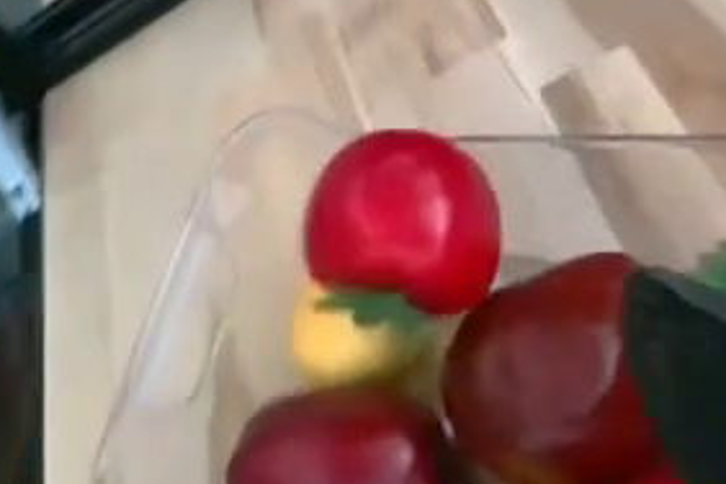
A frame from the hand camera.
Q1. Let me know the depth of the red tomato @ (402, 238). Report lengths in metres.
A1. ~0.27 m.

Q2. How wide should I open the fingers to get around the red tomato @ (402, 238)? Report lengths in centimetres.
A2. ~7 cm.

